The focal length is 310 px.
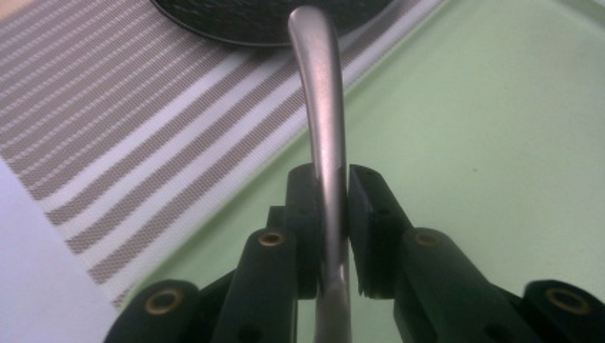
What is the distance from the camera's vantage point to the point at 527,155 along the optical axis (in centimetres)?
19.9

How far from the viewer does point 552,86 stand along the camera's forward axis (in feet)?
0.712

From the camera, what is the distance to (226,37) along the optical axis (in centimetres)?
19.9

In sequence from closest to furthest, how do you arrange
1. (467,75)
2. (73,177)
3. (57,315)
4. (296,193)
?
(296,193) < (57,315) < (73,177) < (467,75)

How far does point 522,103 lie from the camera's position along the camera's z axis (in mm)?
211

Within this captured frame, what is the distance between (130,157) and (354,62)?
0.541 ft

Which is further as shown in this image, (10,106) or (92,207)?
(10,106)

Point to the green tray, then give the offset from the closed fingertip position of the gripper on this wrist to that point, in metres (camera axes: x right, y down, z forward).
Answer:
(485,143), offset (0.110, -0.026, 0.087)

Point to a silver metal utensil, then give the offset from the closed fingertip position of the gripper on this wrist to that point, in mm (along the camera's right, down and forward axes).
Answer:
(321, 107), offset (-4, -27, -17)

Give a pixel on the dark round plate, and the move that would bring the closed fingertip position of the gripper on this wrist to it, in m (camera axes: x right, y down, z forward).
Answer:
[270, 15], offset (-0.033, -0.119, 0.106)

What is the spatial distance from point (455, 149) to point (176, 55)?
0.670ft

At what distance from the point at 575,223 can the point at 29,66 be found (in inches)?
14.89

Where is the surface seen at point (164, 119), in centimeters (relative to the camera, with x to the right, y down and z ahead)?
(-9.2, -3.5, 20.6)

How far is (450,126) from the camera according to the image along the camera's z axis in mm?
204

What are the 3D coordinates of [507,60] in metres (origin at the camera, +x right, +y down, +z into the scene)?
(0.148, -0.080, 0.223)

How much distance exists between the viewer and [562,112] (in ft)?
0.690

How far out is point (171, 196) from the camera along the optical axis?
19.0 cm

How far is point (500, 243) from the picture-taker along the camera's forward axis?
0.592ft

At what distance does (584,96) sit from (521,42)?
57 mm

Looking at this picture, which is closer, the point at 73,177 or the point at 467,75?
the point at 73,177
